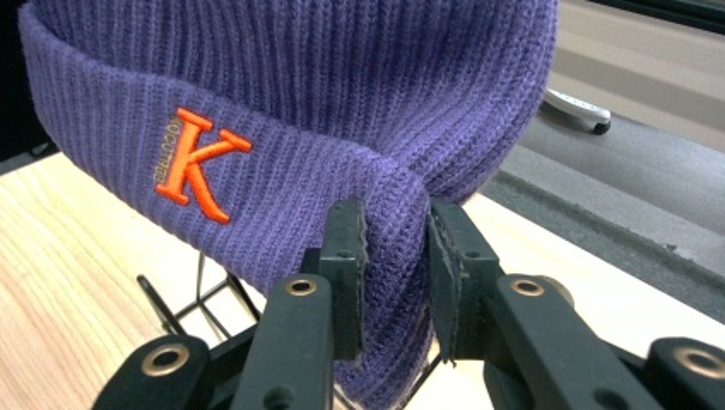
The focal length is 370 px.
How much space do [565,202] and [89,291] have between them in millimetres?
1327

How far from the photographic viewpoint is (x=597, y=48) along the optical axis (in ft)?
3.461

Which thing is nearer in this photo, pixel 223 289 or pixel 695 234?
pixel 223 289

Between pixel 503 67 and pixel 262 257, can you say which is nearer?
pixel 503 67

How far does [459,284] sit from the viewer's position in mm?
71

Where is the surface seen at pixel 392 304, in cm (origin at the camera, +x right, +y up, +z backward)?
(0.8, -2.5, -9.2)

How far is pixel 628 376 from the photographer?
0.155 feet

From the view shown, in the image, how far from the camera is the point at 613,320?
13.56 inches

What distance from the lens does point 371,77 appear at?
0.105 metres

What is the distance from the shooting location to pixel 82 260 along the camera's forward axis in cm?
35.8

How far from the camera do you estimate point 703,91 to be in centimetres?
95.5

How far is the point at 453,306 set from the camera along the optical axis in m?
0.072

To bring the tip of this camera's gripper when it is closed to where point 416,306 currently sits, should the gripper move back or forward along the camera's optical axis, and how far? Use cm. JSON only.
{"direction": "back", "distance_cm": 2.1}

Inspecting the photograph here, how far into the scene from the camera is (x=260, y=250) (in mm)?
117

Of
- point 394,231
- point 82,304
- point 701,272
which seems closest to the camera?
point 394,231

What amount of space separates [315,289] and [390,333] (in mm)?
36

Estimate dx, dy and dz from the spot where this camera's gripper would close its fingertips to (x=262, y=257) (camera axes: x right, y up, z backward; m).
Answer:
(-0.040, -0.010, -0.003)

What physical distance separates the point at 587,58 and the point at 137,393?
132.7 centimetres

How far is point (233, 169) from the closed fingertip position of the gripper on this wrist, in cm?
6.3

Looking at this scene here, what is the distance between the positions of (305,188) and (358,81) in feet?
0.118

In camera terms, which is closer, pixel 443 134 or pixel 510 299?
pixel 510 299

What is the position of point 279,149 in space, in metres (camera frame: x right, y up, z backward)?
(-0.028, 0.019, -0.125)

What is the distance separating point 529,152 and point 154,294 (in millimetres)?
1420

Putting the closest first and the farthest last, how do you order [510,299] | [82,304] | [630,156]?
1. [510,299]
2. [82,304]
3. [630,156]

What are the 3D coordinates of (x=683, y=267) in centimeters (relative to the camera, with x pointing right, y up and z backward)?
(95.9, -18.8, -110.0)

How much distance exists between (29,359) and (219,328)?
0.144m

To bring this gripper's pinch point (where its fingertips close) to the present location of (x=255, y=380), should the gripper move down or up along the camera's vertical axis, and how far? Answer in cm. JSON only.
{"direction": "down", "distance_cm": 1.6}
